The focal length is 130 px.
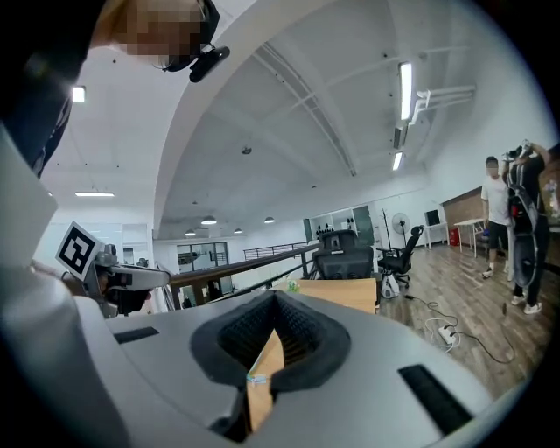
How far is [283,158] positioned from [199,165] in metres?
2.28

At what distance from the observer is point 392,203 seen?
154.51 inches

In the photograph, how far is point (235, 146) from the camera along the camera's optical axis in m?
2.70

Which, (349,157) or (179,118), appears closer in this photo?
(179,118)

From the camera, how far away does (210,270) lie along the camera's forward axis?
80.6 cm

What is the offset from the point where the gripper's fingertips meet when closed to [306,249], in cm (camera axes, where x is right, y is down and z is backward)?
(41.4, 28.7, -172.9)

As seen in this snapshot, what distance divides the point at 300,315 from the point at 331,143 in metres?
4.01

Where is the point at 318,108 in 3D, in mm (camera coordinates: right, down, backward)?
(746, -2191, -1927)

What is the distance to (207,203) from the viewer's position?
481.5 cm

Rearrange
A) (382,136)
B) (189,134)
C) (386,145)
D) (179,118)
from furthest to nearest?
(386,145)
(382,136)
(189,134)
(179,118)

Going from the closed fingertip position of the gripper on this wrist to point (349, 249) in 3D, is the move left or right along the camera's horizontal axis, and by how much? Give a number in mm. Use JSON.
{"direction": "right", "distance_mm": 545}

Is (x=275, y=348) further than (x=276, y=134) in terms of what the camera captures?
No

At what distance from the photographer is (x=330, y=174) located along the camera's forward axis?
15.581 ft

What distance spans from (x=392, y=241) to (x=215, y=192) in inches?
264.18

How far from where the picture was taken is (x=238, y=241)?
649.6cm

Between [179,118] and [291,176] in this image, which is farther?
[291,176]

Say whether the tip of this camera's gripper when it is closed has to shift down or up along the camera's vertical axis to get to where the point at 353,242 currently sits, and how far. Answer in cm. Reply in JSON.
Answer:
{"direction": "down", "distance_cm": 7.8}

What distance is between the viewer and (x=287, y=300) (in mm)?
89

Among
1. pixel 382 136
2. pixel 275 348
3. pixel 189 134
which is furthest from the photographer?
pixel 382 136

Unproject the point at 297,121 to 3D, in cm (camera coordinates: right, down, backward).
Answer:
(39.6, -219.4, -231.4)

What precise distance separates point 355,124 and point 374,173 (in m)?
2.74

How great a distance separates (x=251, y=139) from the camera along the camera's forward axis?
2617 millimetres

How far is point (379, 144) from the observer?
294.1cm

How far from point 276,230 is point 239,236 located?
189.6 cm

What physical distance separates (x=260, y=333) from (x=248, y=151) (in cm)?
260.1

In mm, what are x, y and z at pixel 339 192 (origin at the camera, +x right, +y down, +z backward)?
(2582, -1419, -5116)

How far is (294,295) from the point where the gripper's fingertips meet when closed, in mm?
22
